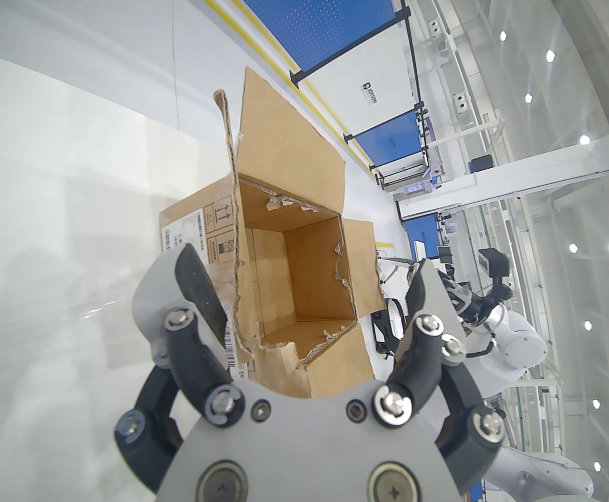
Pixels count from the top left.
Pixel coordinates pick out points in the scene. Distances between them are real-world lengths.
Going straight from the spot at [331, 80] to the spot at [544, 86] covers 15.7 feet.
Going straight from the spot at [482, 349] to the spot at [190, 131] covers 4.6 feet.
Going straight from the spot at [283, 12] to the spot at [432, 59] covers 14.0 feet.
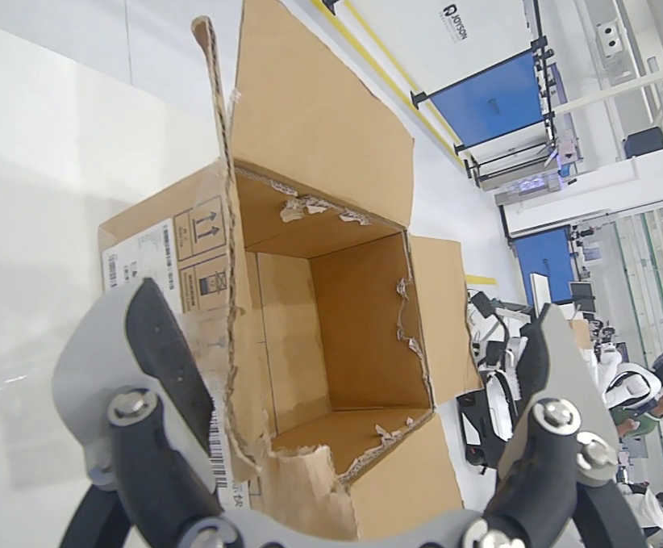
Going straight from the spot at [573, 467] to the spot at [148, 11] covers 5.1 feet.
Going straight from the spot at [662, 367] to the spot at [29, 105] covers 10.7 feet.
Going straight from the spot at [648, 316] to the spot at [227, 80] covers 21.7 feet.
